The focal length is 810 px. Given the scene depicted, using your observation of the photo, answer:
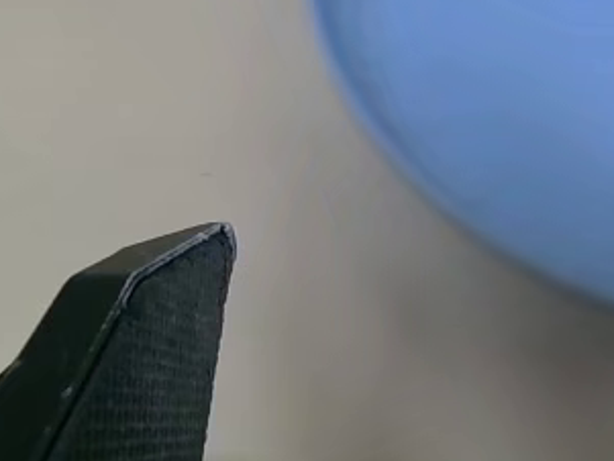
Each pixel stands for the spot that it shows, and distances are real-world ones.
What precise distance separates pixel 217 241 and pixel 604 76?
148mm

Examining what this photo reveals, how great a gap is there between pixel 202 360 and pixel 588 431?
0.304 feet

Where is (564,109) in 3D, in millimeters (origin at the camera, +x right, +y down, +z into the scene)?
(67, -32, 202)

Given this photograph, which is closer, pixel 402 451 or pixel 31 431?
pixel 31 431

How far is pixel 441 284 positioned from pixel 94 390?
0.113m

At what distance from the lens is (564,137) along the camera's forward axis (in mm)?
196

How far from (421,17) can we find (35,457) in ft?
0.568

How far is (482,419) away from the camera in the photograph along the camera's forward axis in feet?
0.517

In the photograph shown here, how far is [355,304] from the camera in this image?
169 millimetres

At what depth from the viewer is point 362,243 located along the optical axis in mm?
176

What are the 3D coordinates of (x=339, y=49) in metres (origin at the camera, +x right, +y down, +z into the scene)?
(0.008, -0.044, 0.195)

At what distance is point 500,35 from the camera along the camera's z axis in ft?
0.702

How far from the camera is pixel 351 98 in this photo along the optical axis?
0.624 ft

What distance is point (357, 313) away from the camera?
0.168 metres

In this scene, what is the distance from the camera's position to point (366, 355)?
0.163 meters

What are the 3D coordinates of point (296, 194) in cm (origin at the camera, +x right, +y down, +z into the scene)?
(-0.2, -0.8, 18.3)

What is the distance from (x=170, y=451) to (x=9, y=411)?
0.070 feet

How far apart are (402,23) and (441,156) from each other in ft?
0.141

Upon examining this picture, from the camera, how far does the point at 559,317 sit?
0.551ft
